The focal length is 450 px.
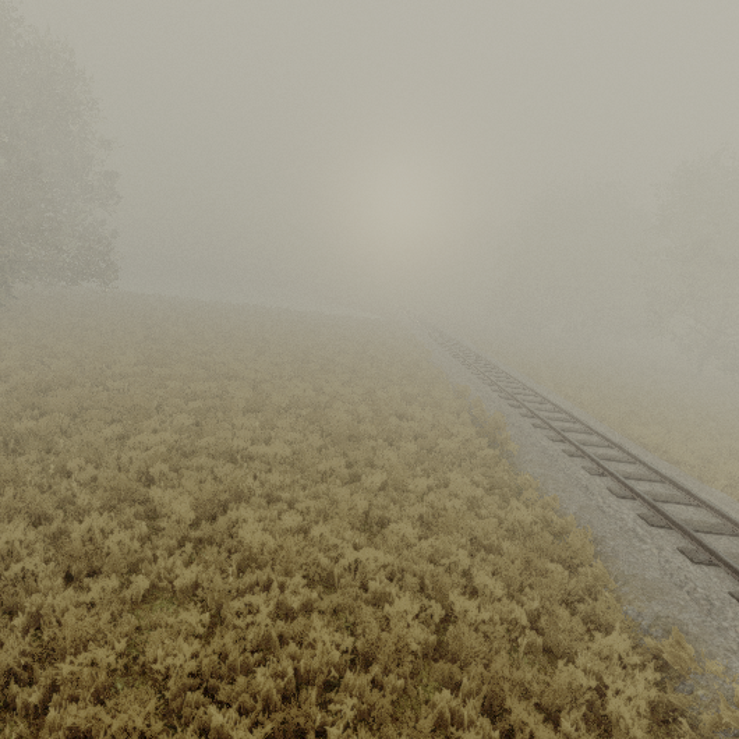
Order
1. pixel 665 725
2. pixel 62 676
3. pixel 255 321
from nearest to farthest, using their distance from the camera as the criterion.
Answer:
pixel 62 676, pixel 665 725, pixel 255 321

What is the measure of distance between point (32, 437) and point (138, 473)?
9.42 ft

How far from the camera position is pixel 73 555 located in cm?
649

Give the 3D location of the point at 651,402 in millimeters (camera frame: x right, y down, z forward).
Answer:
(14763, 1750, 23563)

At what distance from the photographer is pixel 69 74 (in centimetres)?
2541

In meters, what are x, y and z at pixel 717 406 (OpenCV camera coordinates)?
(18.32, 1.98, 23.77)

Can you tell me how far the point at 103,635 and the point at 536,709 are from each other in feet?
17.8

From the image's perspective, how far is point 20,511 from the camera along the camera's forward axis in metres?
7.42

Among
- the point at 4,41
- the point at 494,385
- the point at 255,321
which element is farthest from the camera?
the point at 255,321

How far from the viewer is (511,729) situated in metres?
5.10

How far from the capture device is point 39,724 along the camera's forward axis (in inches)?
173

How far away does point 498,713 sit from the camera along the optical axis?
5108mm

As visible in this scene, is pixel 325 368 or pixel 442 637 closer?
pixel 442 637

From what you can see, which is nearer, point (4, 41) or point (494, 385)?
point (494, 385)

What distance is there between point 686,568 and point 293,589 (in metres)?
6.81

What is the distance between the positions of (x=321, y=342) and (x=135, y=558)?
2356 centimetres

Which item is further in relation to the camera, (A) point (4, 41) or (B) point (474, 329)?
(B) point (474, 329)

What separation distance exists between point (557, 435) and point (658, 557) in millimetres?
6370

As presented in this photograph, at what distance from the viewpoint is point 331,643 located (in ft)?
17.7
